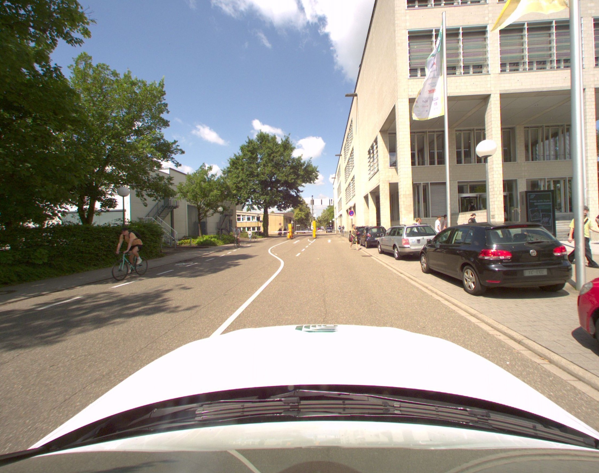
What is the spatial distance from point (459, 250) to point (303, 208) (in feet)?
240

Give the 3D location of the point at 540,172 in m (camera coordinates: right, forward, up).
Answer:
(19.13, 19.49, 5.01)

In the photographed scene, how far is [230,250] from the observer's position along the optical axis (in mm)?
20167

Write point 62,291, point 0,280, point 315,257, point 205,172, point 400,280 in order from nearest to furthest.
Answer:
point 400,280, point 62,291, point 0,280, point 315,257, point 205,172

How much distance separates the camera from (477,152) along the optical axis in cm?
779

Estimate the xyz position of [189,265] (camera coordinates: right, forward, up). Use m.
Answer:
(-4.89, 12.03, -1.27)

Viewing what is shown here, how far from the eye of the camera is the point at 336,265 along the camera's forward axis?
10.3 metres

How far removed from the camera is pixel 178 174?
32.4 m

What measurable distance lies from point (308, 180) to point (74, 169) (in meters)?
38.9

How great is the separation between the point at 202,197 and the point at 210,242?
15.0 feet

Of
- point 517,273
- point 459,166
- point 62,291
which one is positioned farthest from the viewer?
point 459,166

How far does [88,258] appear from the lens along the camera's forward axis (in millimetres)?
11544

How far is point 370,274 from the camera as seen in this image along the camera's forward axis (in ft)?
27.0

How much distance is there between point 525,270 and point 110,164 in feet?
62.6

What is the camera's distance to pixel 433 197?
20.7 meters

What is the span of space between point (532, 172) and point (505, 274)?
2166 centimetres

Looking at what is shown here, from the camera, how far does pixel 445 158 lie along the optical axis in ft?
33.5

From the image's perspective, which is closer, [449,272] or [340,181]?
[449,272]

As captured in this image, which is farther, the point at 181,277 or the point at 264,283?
the point at 181,277

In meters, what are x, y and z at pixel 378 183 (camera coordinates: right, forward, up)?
(6.77, 21.75, 4.45)

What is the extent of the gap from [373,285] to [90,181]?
442 inches

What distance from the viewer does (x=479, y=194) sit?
67.1ft
